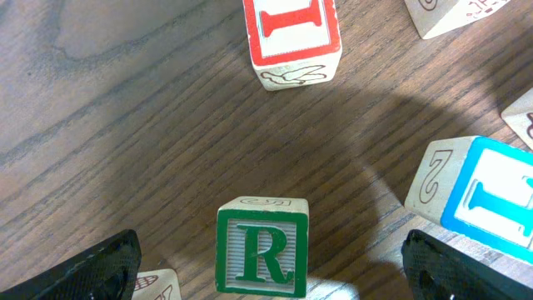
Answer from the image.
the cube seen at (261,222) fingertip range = 0.015 m
